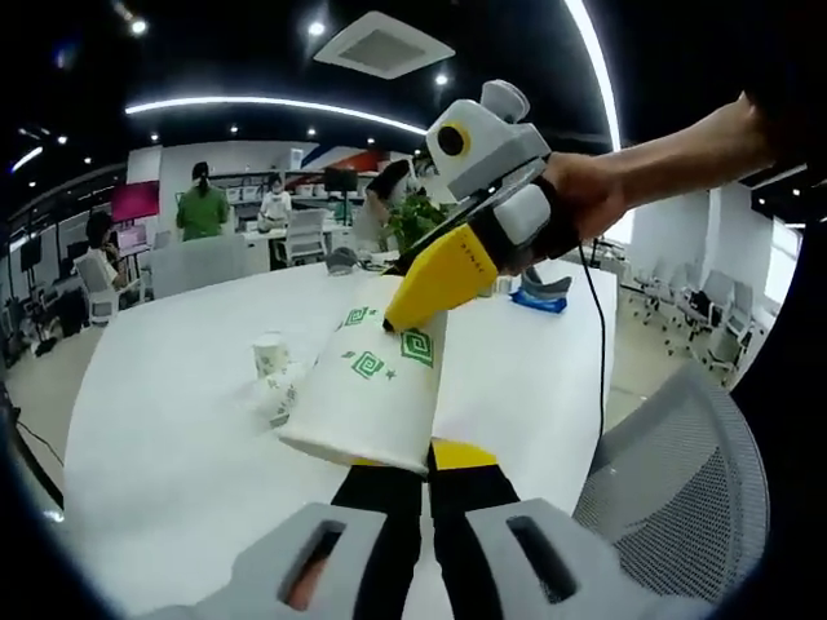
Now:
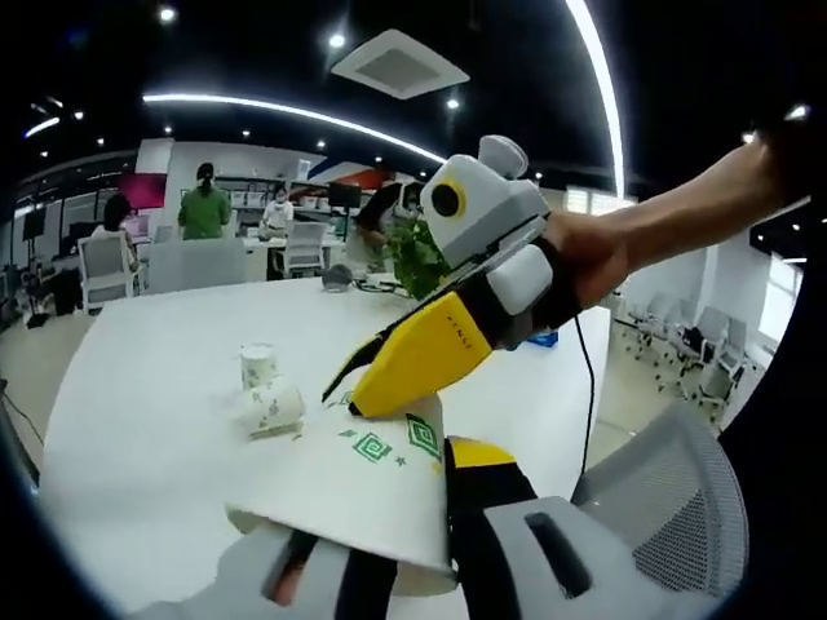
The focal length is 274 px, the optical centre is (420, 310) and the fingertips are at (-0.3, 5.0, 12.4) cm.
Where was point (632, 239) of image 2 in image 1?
[627, 180]
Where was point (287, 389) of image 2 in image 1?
[301, 373]
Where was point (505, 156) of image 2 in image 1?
[507, 101]
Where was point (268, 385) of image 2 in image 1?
[282, 371]
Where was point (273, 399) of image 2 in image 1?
[289, 384]
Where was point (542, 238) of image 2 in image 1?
[541, 178]
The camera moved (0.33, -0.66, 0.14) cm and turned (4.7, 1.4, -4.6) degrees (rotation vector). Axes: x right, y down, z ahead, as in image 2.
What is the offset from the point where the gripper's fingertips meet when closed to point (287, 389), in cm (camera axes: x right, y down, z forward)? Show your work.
Match in image 1: (301, 373)
Lens distortion: too large to triangulate
Depth ≈ 30.8 cm
Right of the camera ≈ -16.8 cm
Down from the camera ≈ 10.0 cm
Offset = (right, down, depth) − fingertips = (-16.8, 10.0, 30.8) − (-0.3, 5.0, 12.4) = (-16.5, 5.0, 18.4) cm
Is that point where the fingertips would close? no
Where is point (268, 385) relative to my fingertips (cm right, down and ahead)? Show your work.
Match in image 1: (282, 371)
Lens distortion: too large to triangulate
Depth ≈ 30.3 cm
Right of the camera ≈ -19.5 cm
Down from the camera ≈ 9.7 cm
Offset = (right, down, depth) − fingertips = (-19.5, 9.7, 30.3) − (-0.3, 5.0, 12.4) = (-19.2, 4.7, 17.9) cm
Is that point where the fingertips would close? no
